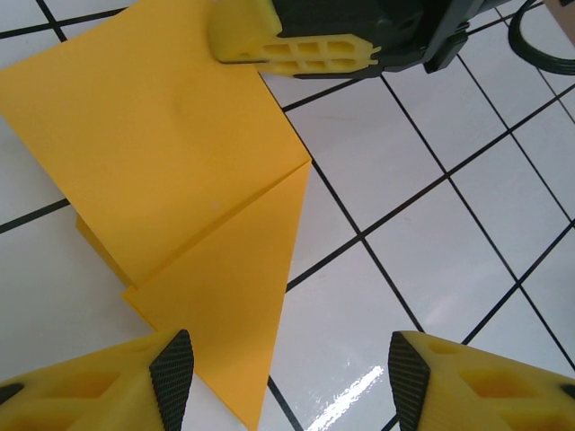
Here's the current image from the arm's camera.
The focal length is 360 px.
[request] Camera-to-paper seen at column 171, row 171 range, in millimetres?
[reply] 147 mm.
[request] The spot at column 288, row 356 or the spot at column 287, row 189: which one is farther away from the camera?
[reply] The spot at column 288, row 356.
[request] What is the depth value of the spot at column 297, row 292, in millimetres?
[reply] 210 mm.
